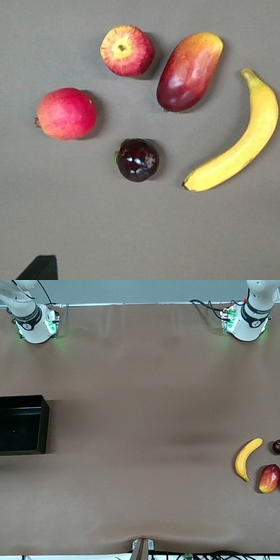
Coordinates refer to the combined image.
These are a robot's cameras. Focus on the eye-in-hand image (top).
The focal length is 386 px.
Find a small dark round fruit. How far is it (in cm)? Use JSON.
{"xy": [136, 159], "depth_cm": 52.9}
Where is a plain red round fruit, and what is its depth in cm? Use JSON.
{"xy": [67, 113], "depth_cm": 52.3}
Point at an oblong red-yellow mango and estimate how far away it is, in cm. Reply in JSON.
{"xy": [189, 71], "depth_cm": 50.8}
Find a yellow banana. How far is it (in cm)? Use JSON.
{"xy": [253, 139], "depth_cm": 52.2}
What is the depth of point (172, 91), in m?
0.514
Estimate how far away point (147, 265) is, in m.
0.590
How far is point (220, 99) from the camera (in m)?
0.561
